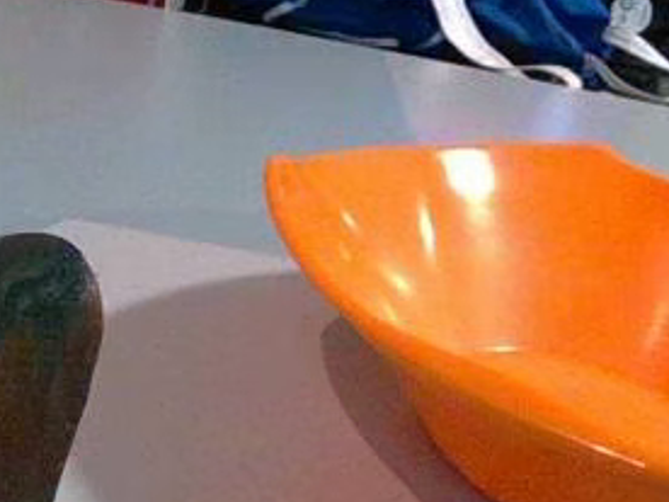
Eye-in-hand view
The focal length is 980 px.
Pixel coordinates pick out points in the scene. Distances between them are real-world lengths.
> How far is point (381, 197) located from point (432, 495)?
91 millimetres
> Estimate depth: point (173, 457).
235 millimetres
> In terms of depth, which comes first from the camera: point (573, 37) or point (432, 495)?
point (432, 495)
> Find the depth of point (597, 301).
312 millimetres
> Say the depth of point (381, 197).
291 millimetres
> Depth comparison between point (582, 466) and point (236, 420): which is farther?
point (236, 420)
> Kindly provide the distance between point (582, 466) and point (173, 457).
95 millimetres
